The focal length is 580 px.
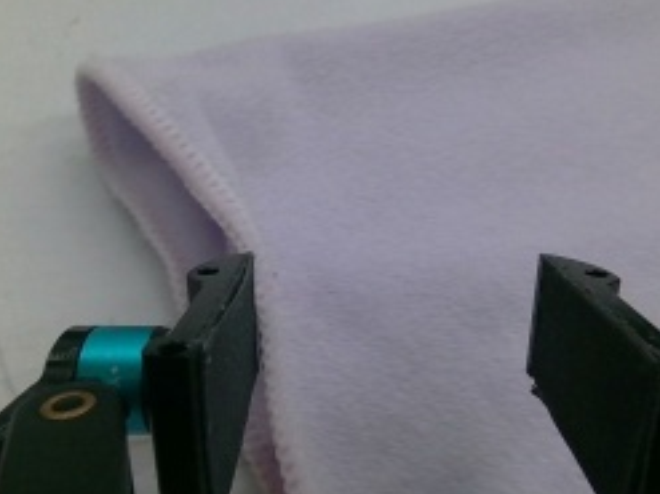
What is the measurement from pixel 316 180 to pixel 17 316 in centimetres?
8.2

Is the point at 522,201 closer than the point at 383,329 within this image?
No

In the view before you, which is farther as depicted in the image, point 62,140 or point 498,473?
point 62,140

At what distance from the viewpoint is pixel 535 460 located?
123mm

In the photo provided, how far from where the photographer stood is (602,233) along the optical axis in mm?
172

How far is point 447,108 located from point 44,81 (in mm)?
123

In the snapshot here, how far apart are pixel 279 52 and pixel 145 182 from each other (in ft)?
0.243

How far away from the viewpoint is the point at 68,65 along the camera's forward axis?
6.91 inches

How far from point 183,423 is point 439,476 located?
55 mm

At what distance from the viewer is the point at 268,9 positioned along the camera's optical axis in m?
0.211

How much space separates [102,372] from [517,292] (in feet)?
0.343

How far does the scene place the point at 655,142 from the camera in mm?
204

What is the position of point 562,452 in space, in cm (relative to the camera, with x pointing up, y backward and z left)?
(-4.4, -12.1, -5.0)

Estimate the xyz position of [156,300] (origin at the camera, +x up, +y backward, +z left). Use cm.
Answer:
(-1.2, -13.3, 4.0)

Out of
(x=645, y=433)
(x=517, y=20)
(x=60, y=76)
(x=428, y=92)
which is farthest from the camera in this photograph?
(x=517, y=20)

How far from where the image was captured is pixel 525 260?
0.521 ft

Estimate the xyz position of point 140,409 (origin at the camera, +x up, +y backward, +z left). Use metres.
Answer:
(-0.021, -0.075, 0.025)

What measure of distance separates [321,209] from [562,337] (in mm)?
80

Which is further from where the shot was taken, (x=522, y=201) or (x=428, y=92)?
(x=428, y=92)

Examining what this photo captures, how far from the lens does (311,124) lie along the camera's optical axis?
0.176 meters

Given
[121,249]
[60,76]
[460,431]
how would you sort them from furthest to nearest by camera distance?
[60,76] > [121,249] > [460,431]

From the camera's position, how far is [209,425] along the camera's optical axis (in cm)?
7.1

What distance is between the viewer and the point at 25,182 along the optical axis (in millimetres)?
147
